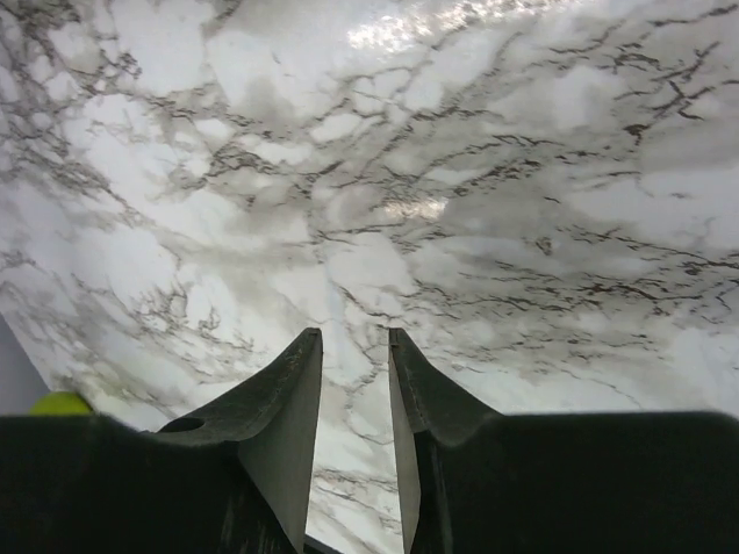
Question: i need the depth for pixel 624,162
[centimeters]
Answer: It's 12.6 cm away.

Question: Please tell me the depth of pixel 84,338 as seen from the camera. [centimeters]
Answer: Roughly 42.2 cm.

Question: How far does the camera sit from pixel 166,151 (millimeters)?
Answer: The depth is 229 mm.

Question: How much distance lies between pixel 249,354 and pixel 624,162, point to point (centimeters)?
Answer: Somewhere around 22.6 cm.

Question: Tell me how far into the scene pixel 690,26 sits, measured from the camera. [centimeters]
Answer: Maybe 10.6 cm.

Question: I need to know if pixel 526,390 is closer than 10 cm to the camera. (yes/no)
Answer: no

